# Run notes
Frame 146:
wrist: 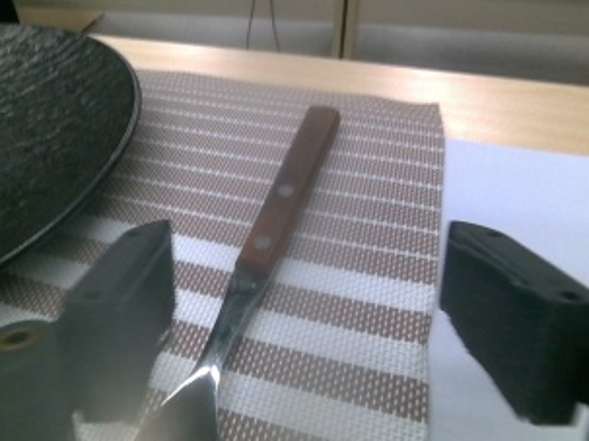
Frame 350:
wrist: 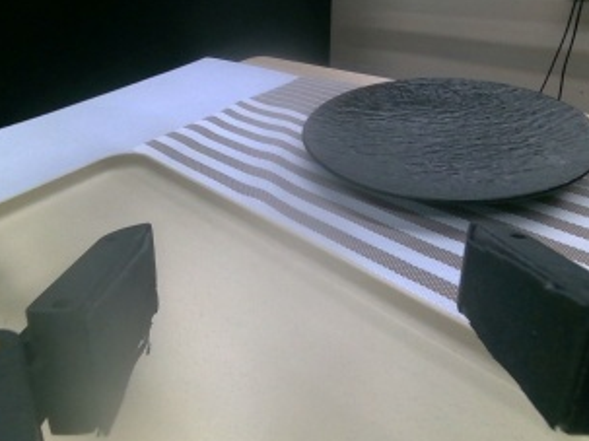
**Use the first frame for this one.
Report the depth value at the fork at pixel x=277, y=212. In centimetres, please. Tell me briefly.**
Depth: 15.7 centimetres.

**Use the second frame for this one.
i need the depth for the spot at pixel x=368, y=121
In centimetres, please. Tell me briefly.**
Approximately 37.0 centimetres.

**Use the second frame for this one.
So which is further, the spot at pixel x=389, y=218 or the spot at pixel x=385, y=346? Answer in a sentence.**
The spot at pixel x=389, y=218 is further away.

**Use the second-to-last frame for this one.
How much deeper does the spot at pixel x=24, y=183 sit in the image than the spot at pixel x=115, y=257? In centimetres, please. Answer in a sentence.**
The gap is 8.1 centimetres.

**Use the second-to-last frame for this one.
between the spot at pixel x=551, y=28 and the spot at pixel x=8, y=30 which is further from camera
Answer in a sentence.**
I think the spot at pixel x=551, y=28.

